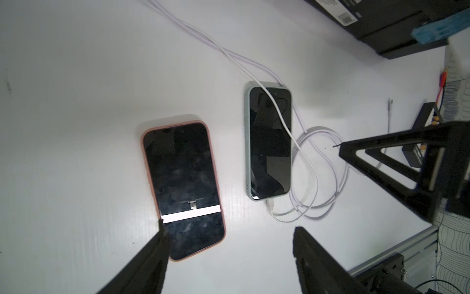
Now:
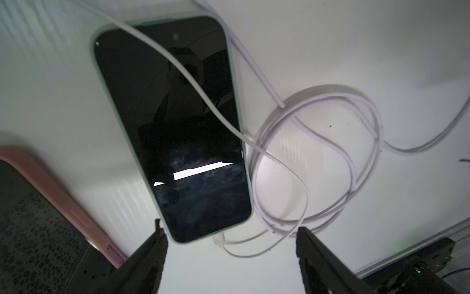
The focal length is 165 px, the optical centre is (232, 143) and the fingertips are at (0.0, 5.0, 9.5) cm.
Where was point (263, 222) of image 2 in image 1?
[292, 202]
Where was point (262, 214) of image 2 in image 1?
[293, 194]
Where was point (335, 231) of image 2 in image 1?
[330, 223]
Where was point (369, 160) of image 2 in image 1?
[344, 172]
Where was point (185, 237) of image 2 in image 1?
[257, 195]
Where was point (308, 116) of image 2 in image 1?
[315, 140]
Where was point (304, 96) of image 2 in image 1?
[314, 129]
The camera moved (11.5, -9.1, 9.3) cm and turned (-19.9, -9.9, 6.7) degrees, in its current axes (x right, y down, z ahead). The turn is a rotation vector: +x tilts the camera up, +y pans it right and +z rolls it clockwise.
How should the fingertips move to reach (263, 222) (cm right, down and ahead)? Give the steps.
In image 1: (292, 202)
Lens distortion: small
Without the rotation = (292, 202) rotated by (19.9, 9.9, -6.7) degrees = (326, 135)
Disparity in y = 135 − 222 = -87 px
Pixels from centre = 135 − 143 = -8 px
Depth = (focal length × move down − pixels from centre × move ahead) ÷ disparity = (165 × (-9.1) − (-8) × 9.3) ÷ (-87) = (-1501.5 − (-74.4)) ÷ (-87) = -1427.1 ÷ (-87) = 16.4 cm
Right of the camera ≈ 3.1 cm
Down from the camera ≈ 7.4 cm
Offset = (right, down, depth) − fingertips = (3.1, 7.4, 16.4) − (0.0, 5.0, 9.5) = (3.1, 2.4, 6.9) cm
Between the fingers? no
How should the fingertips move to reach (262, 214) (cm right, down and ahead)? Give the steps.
In image 1: (293, 194)
Lens distortion: small
Without the rotation = (293, 194) rotated by (19.9, 9.9, -6.7) degrees = (327, 127)
Disparity in y = 127 − 214 = -87 px
Pixels from centre = 127 − 143 = -16 px
Depth = (focal length × move down − pixels from centre × move ahead) ÷ disparity = (165 × (-9.1) − (-16) × 9.3) ÷ (-87) = (-1501.5 − (-148.8)) ÷ (-87) = -1352.7 ÷ (-87) = 15.5 cm
Right of the camera ≈ 2.8 cm
Down from the camera ≈ 6.3 cm
Offset = (right, down, depth) − fingertips = (2.8, 6.3, 15.5) − (0.0, 5.0, 9.5) = (2.8, 1.3, 6.0) cm
Between the fingers? no
